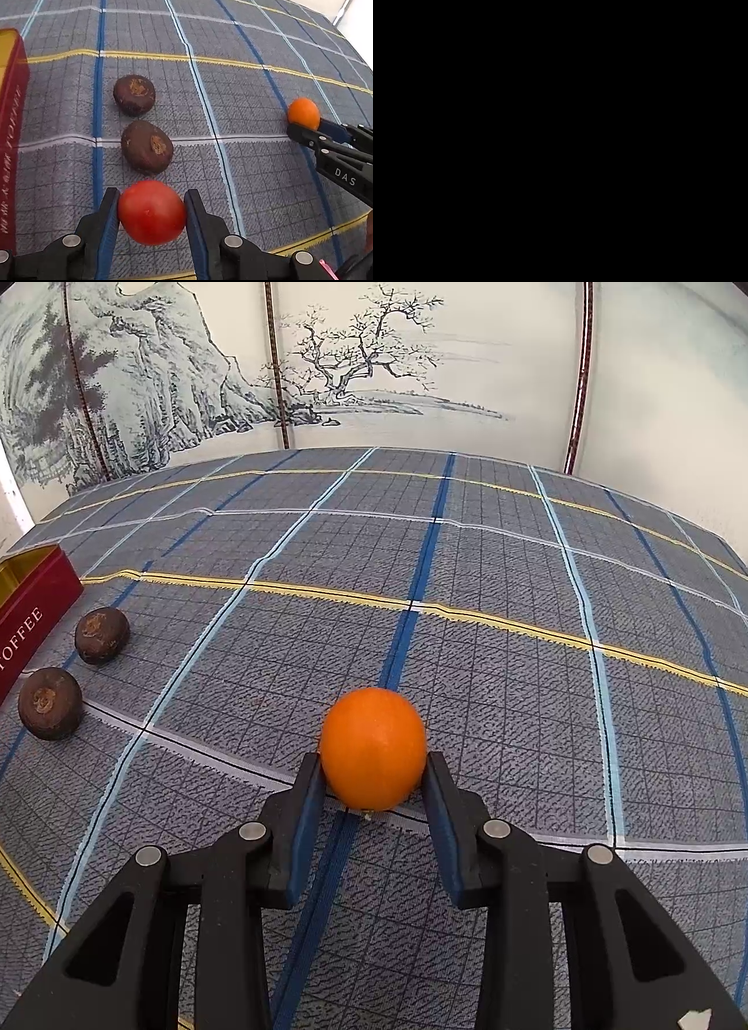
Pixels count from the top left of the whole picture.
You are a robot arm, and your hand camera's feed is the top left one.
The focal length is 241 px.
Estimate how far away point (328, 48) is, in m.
0.39
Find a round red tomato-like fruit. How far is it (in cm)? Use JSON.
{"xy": [152, 212], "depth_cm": 9.7}
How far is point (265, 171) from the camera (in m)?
0.20
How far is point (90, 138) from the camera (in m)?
0.19
